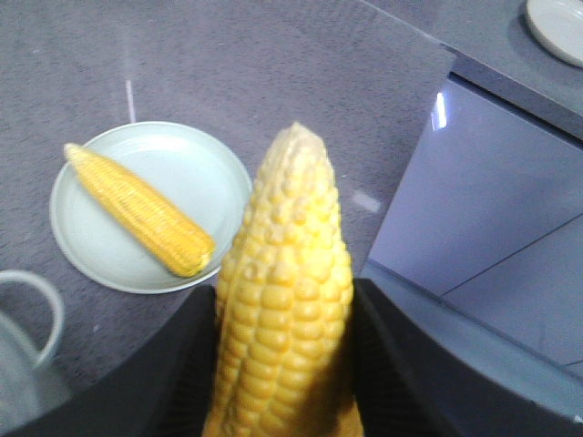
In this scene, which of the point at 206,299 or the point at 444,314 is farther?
the point at 444,314

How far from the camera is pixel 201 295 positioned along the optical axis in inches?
4.31

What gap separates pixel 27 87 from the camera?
513mm

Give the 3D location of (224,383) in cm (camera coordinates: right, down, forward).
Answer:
(-1.3, 4.4, 10.4)

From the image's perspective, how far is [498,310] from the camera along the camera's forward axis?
1.26 meters

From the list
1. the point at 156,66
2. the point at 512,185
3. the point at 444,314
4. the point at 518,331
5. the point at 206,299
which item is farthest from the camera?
the point at 444,314

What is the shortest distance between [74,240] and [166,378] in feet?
1.26

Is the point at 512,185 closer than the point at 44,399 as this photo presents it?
No

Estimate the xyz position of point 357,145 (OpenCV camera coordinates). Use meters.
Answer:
(0.096, -0.063, 0.579)

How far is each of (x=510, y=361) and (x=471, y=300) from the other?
0.944 feet

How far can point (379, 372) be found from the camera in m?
0.09

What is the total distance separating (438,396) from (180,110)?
0.52 m

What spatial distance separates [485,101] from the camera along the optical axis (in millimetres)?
783

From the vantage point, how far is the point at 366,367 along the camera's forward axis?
9.6 cm

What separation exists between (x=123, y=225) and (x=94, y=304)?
0.257ft

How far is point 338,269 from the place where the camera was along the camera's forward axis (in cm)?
10.6

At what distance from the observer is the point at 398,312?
3.86 inches

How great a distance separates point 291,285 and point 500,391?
4.4cm

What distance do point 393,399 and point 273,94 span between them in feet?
1.77

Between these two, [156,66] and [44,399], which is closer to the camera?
[44,399]

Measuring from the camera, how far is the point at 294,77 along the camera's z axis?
24.15 inches

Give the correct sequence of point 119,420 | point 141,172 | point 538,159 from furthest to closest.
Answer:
point 538,159, point 141,172, point 119,420

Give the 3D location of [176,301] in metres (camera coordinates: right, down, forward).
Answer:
(-0.100, 0.102, 0.425)
